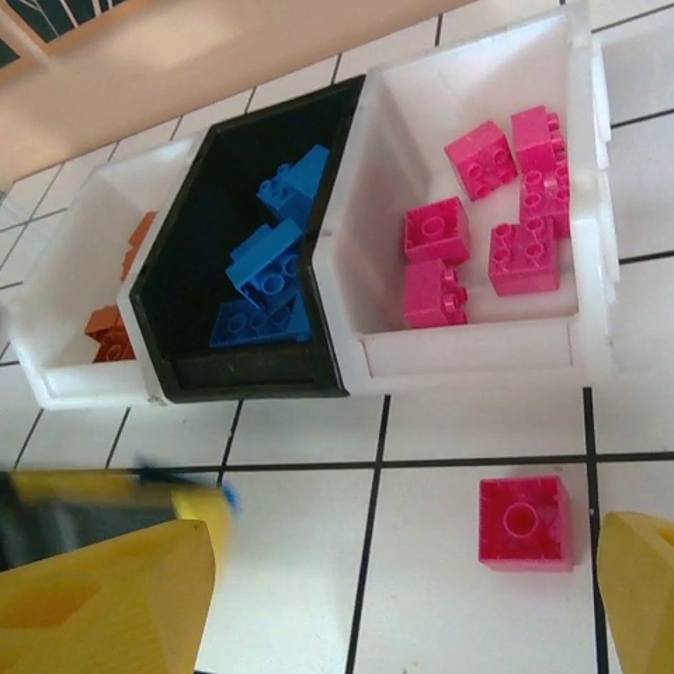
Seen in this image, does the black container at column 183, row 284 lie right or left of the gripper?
left
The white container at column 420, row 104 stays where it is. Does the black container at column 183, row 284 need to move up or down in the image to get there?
up
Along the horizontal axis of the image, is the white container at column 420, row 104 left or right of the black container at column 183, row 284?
right
